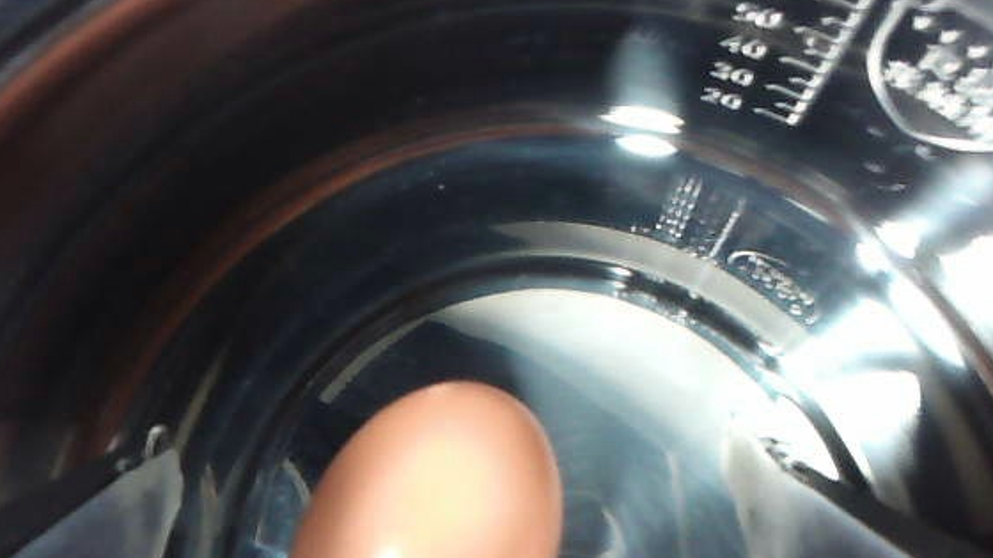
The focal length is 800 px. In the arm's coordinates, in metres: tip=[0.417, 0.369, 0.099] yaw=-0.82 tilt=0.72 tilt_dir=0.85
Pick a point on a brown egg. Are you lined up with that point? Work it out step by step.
Brown egg: at (424, 548)
Going straight down, the gripper lands at: (458, 451)
Gap right in the image ≈ -0.004 m
Gap up in the image ≈ -0.016 m
Image right, in the arm's axes = (cos(yaw), sin(yaw)) = (cos(-0.82), sin(-0.82)) = (0.682, -0.731)
Image up, in the arm's axes = (-sin(yaw), cos(yaw)) = (0.731, 0.682)
Move = gap right · image right + gap up · image up = -0.004 · (0.682, -0.731) + (-0.016) · (0.731, 0.682) = (-0.014, -0.008) m
Target = tip + move = (0.417, 0.369) + (-0.014, -0.008) = (0.403, 0.361) m
Length of the move = √((-0.014)² + (-0.008)²) = 0.016 m
Lined up (within 0.02 m)? 0.016 < 0.02, so yes
